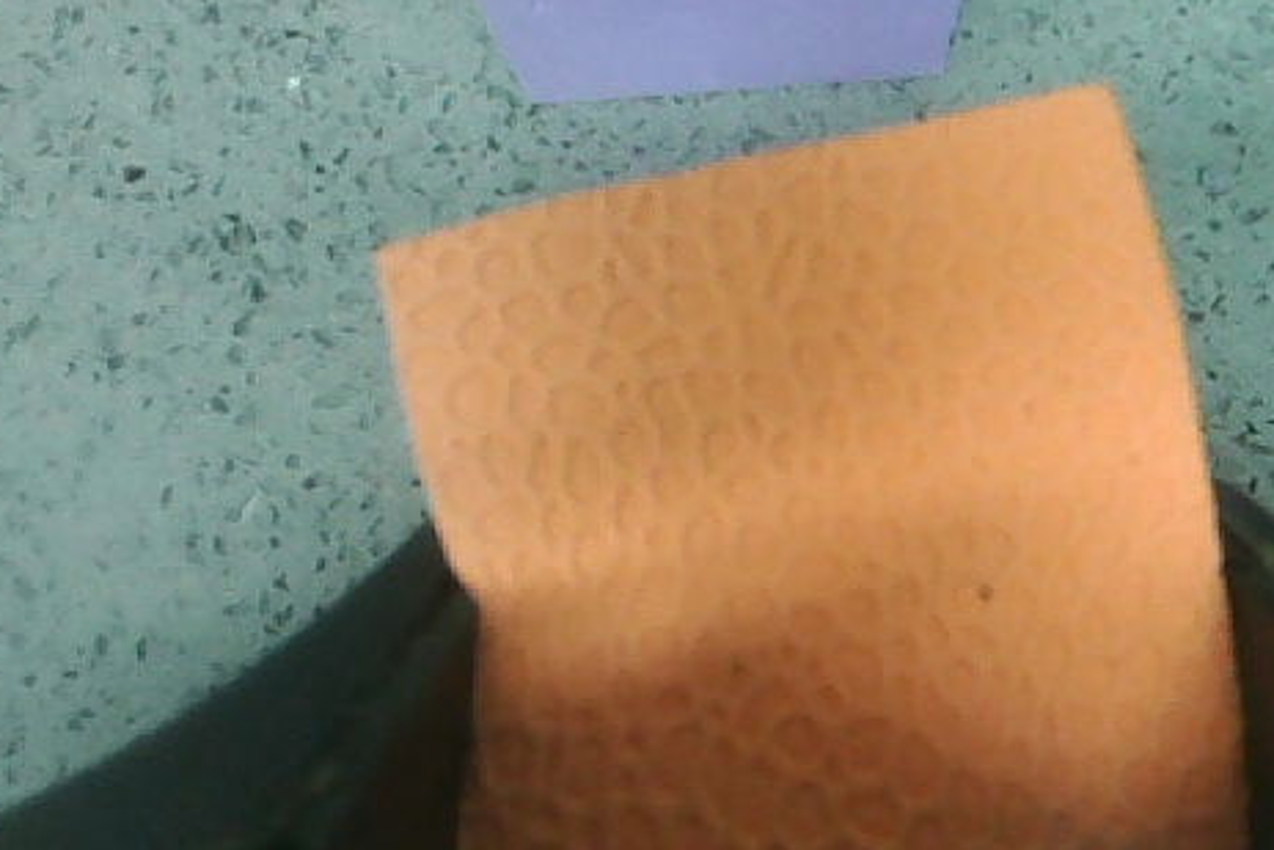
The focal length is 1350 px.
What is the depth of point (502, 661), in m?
0.09
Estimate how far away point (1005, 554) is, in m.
0.10
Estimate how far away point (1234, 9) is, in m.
0.20
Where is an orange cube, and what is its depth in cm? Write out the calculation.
Position in the image: (815, 546)
Endpoints: (472, 597), (1211, 494)
Size in pixels = sqrt((1211 - 472)^2 + (597 - 494)^2) = 746 px
Real size: about 5.3 cm
Distance = focal length * real size / size in pixels = 1350 * 5.3 / 746 = 9.6 cm
